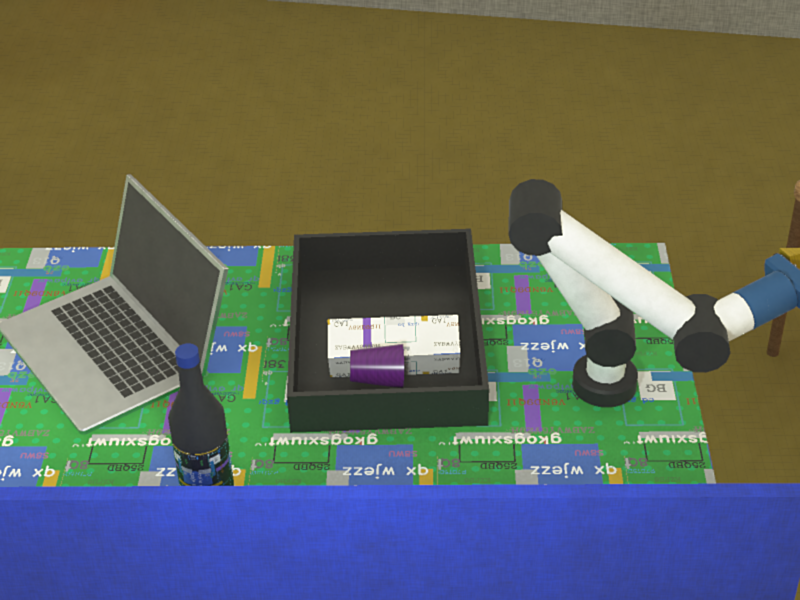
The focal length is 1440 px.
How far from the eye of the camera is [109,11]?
4.612 meters

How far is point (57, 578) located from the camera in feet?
5.463

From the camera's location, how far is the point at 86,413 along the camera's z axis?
2.200 m

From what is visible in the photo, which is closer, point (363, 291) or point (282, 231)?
point (363, 291)

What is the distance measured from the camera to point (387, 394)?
213.2 cm

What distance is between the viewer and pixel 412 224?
369.2 centimetres

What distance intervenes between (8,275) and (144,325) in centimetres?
30.2

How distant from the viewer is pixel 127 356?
2299 mm

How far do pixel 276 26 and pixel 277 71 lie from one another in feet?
0.909

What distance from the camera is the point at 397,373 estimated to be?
7.049 ft

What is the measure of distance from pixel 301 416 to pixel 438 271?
1.442 feet

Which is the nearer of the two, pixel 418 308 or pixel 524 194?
pixel 524 194

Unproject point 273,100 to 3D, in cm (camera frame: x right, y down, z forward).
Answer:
(-36.7, -57.8, 417.3)

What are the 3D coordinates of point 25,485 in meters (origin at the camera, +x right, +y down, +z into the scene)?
(-0.547, 0.271, 2.103)

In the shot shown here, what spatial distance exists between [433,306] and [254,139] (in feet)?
5.726

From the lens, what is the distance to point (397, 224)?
3693 millimetres

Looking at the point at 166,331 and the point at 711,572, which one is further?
the point at 166,331
